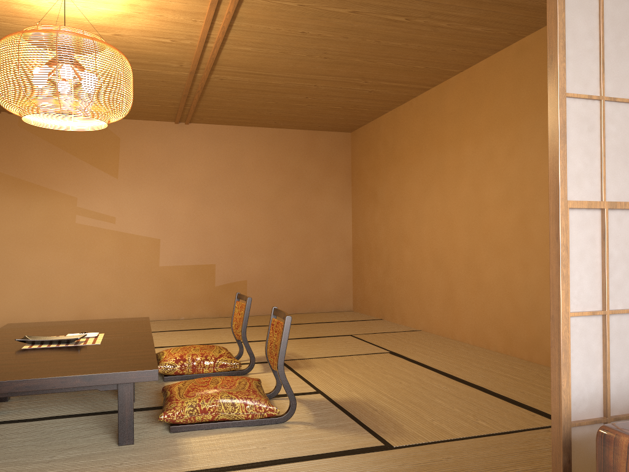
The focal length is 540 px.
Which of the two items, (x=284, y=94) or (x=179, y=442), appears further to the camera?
(x=284, y=94)

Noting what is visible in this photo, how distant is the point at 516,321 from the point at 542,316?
0.31 m

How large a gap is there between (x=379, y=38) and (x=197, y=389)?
9.66ft

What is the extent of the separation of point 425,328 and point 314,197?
8.54ft

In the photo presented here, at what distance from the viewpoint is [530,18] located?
3.86 metres

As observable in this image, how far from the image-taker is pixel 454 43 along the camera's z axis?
14.2 feet

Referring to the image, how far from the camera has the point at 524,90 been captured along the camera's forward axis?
4226 mm

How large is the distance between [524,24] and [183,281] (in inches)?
189

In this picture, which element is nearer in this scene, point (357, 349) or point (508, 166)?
point (508, 166)

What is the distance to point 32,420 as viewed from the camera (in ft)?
9.40

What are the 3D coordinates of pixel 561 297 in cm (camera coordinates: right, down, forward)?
(65, 13, 144)

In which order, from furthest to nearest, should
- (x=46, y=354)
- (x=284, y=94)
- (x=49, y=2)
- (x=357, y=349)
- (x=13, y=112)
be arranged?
(x=284, y=94), (x=357, y=349), (x=49, y=2), (x=13, y=112), (x=46, y=354)

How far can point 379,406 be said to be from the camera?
9.99ft

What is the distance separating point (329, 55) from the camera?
4.57 meters

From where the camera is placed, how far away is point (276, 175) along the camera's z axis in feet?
24.0

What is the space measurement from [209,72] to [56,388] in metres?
3.46

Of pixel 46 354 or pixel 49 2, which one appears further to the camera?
pixel 49 2

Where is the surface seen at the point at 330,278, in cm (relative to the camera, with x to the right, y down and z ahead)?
(23, 44, 754)

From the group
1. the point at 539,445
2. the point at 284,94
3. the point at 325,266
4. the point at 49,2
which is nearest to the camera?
the point at 539,445

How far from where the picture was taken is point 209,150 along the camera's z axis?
703 centimetres

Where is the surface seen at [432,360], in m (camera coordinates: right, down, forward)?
(0.92, 0.89, 4.25)

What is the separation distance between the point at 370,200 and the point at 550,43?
5.56 meters

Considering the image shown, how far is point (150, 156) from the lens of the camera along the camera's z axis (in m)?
6.81
